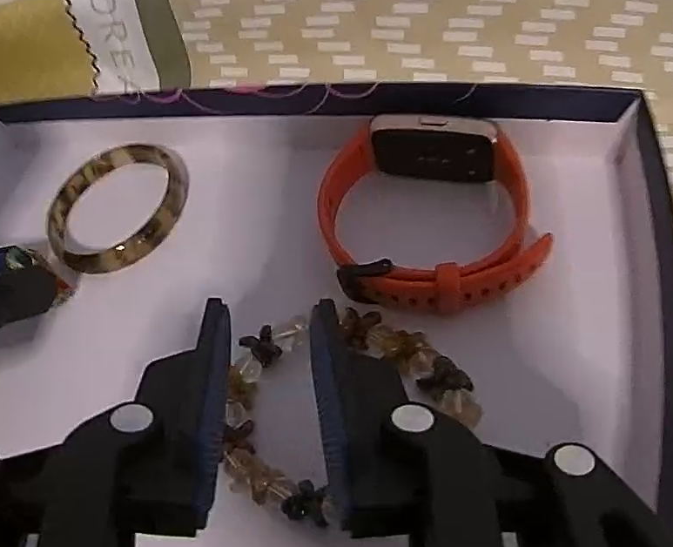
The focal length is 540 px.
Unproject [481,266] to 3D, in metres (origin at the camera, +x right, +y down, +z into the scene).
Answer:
(0.039, -0.001, 0.142)

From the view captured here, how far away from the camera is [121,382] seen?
0.537 feet

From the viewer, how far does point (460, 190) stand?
0.574ft

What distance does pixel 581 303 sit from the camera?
5.81 inches

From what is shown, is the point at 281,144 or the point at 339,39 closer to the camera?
the point at 281,144

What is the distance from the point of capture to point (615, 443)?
0.12m

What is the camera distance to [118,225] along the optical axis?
19.9 cm

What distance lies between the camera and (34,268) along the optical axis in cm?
16.3

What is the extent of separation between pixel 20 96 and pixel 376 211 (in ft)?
0.94

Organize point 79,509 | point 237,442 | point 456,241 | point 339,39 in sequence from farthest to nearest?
point 339,39 > point 456,241 > point 237,442 > point 79,509

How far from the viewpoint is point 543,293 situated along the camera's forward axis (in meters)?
0.15

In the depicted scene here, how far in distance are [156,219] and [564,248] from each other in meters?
0.14

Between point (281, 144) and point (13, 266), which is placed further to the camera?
point (281, 144)

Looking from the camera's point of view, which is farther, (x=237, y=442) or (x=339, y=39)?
(x=339, y=39)

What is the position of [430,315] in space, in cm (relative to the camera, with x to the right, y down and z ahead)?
(2.8, 1.3, 15.5)

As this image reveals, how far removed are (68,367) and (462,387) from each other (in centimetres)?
13.0

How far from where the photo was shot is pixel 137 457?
75 millimetres

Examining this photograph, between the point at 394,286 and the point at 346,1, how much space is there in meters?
0.15

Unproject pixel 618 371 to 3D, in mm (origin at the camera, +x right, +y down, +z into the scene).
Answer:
(80, 30, 135)

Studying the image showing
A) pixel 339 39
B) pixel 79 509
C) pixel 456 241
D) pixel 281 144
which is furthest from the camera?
pixel 339 39

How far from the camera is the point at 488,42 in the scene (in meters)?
0.23

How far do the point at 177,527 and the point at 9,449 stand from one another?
0.12m
